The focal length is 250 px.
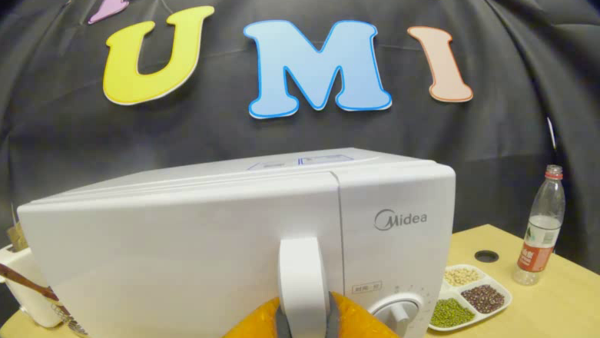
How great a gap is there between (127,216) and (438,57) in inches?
33.22

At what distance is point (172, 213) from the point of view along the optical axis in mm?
126

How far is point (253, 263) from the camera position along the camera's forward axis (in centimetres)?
13.3

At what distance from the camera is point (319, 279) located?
0.108 meters

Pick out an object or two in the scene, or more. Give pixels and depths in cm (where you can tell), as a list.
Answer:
- divided white dish [470,296]: 27.6 cm
- white container [24,284]
- wooden table [551,319]
- door handle [302,288]: 10.7 cm
- clear plastic bottle [539,226]

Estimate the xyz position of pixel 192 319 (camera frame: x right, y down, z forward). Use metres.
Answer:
(-0.081, 0.125, 0.136)

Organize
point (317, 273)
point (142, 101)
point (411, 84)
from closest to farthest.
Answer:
point (317, 273) < point (142, 101) < point (411, 84)

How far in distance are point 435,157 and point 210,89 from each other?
2.006 feet

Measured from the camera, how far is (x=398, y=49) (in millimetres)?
601

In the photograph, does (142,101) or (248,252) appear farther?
(142,101)

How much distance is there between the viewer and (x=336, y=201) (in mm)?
131

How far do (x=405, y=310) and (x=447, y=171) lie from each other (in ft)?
0.382

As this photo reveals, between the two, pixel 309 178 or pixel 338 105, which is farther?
pixel 338 105

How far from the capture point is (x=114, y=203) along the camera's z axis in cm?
12.6

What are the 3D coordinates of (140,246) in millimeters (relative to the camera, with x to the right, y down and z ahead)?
(-105, 56, 128)

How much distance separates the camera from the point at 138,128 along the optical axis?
1.712 ft

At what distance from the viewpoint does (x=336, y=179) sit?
0.135m

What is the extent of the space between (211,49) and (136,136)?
0.319 metres
